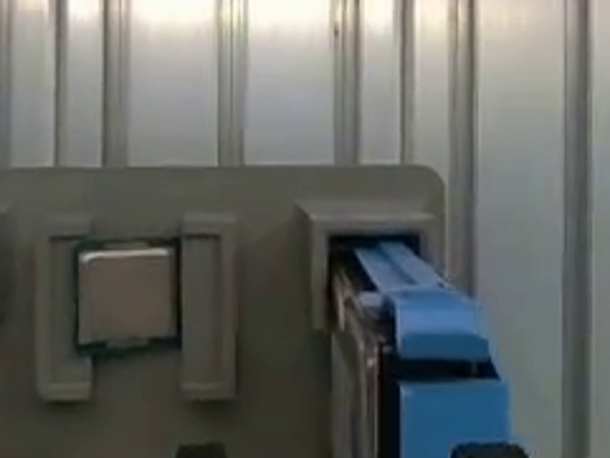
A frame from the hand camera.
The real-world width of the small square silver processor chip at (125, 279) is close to 0.032 meters.
